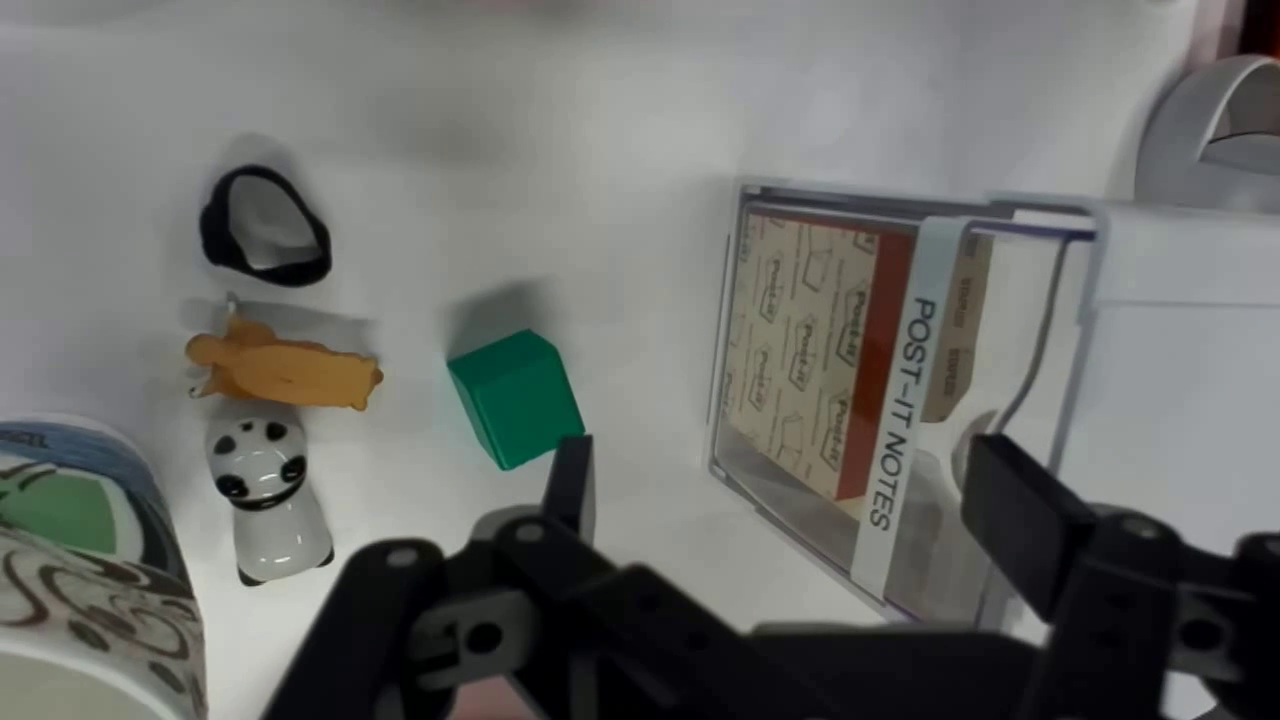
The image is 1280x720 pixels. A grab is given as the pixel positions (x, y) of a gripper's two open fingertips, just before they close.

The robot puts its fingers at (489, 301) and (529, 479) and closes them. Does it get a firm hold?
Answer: No

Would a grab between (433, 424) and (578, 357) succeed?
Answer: Yes

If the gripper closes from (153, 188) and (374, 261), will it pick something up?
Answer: Yes

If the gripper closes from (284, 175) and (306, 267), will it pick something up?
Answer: No

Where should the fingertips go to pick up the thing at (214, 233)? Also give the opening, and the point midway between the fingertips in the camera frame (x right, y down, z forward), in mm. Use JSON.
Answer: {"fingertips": [[134, 201], [384, 259]], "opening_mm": 61, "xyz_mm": [-102, -36, 199]}

